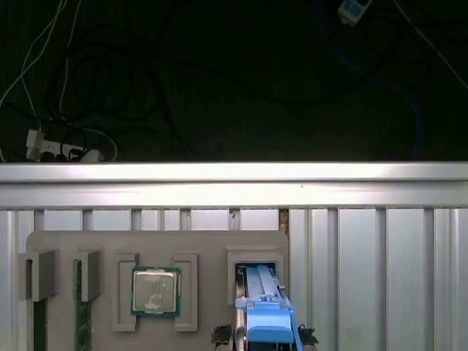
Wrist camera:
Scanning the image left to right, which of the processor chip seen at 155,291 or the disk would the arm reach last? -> the disk
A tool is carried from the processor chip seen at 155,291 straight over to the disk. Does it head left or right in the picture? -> right
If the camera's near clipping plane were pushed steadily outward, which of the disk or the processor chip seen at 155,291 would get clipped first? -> the disk
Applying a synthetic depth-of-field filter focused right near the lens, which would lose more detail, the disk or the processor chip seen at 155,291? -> the processor chip
